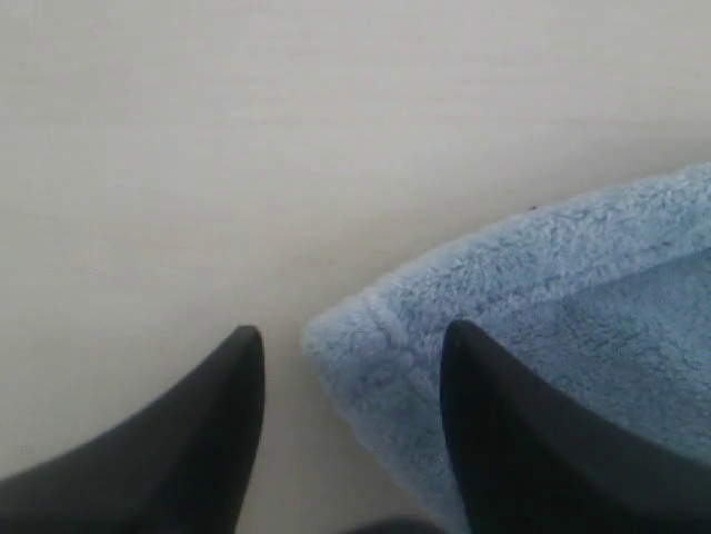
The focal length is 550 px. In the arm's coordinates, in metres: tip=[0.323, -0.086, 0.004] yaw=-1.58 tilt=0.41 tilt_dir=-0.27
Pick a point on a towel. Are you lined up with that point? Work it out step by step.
Towel: at (556, 288)
Going straight down, the gripper lands at: (354, 377)
Offset right in the picture ≈ 0.049 m
Offset up in the picture ≈ 0.021 m
Picture right, in the arm's axes = (cos(yaw), sin(yaw)) = (cos(-1.58), sin(-1.58)) = (-0.009, -1.000)
Picture up, in the arm's axes = (-sin(yaw), cos(yaw)) = (1.000, -0.009)
Move = offset right × picture right + offset up × picture up = 0.049 × (-0.009, -1.000) + 0.021 × (1.000, -0.009) = (0.021, -0.049) m
Target = tip + move = (0.323, -0.086) + (0.021, -0.049) = (0.344, -0.135) m
Length of the move = √(0.021² + (-0.049)²) = 0.053 m
Lined up (within 0.02 m)? 0.053 ≥ 0.02, so no
